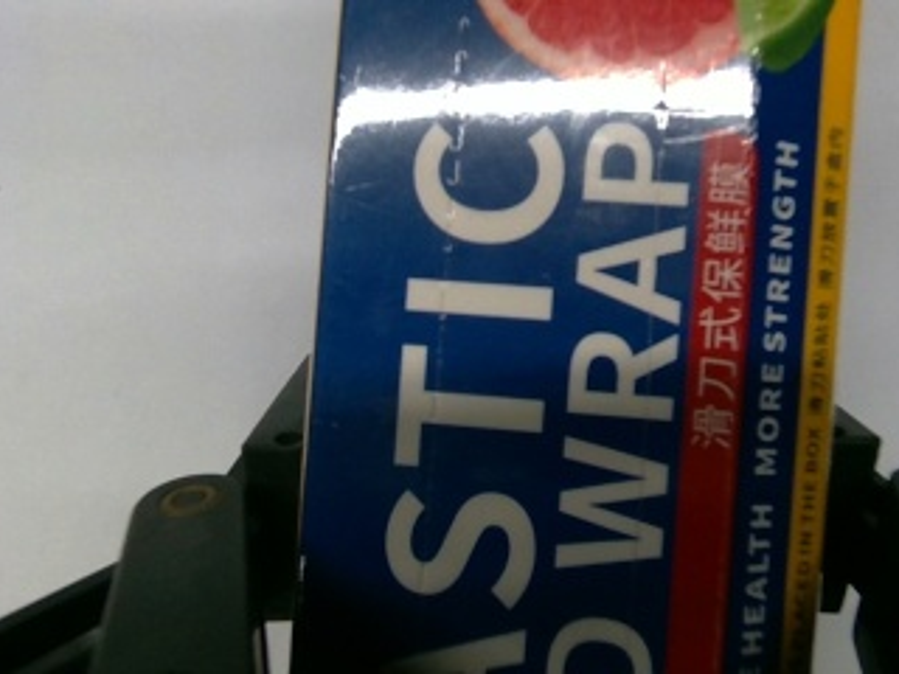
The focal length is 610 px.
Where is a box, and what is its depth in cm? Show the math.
Pixel: (560, 349)
Edge pixels: (318, 319), (836, 354)
Size in the image = sqrt((836 - 318)^2 + (354 - 319)^2) = 519 px
True size ≈ 4.7 cm
Distance from the camera = focal length * true size / size in the image = 610 * 4.7 / 519 = 5.5 cm
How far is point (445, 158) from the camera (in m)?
0.055
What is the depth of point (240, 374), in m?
0.114
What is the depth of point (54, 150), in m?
0.114
